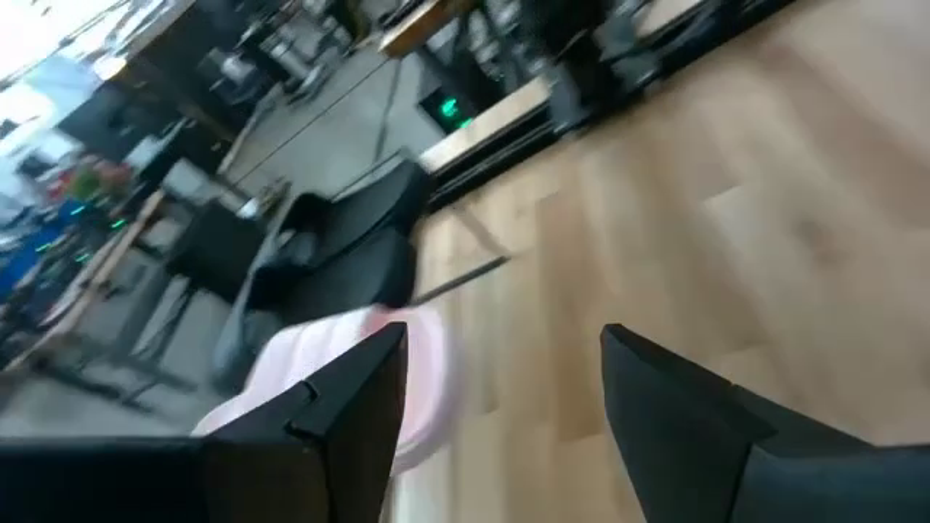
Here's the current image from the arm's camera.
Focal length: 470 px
The pink slide: left or right of the hand? -> left
What's the distance from my viewpoint to the pink slide? -> around 28.2 cm
